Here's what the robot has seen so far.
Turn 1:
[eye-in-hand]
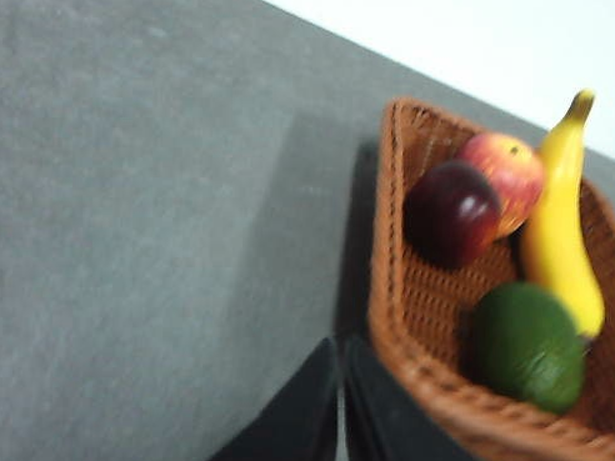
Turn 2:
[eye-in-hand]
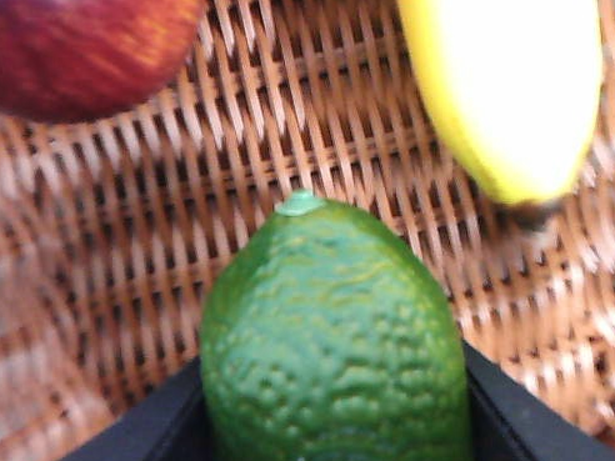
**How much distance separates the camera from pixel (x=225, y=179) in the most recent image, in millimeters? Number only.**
148

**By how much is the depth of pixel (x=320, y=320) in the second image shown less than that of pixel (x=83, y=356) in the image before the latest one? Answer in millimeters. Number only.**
161

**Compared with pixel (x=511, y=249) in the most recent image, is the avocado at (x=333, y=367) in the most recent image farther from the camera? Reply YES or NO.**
NO

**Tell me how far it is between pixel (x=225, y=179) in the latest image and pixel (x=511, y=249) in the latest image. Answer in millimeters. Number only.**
77

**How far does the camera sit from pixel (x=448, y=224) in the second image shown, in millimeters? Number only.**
146

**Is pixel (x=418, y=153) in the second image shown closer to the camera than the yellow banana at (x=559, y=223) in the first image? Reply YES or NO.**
YES

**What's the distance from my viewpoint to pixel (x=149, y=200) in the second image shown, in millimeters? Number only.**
148

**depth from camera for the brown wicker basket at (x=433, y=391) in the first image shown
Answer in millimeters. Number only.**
225

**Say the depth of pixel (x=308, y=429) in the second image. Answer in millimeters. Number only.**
80

